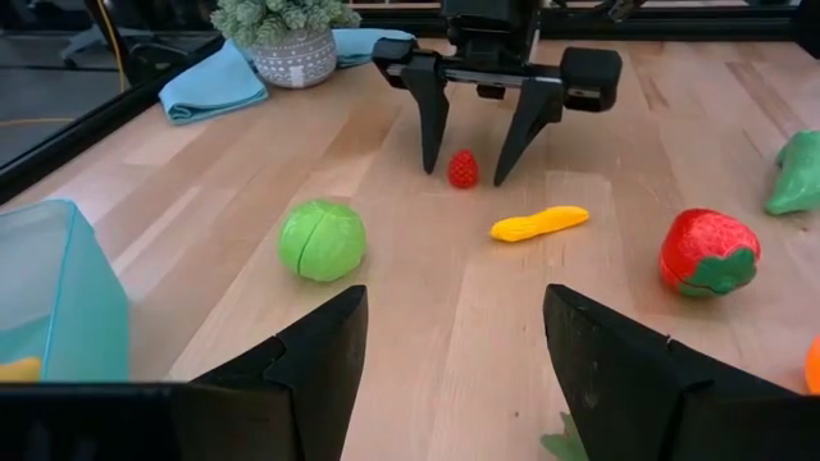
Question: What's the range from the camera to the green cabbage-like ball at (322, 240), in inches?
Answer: Approx. 9.1 in

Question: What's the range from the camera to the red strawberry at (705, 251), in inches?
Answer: Approx. 7.9 in

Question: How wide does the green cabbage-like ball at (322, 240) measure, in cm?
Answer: Approx. 5.1 cm

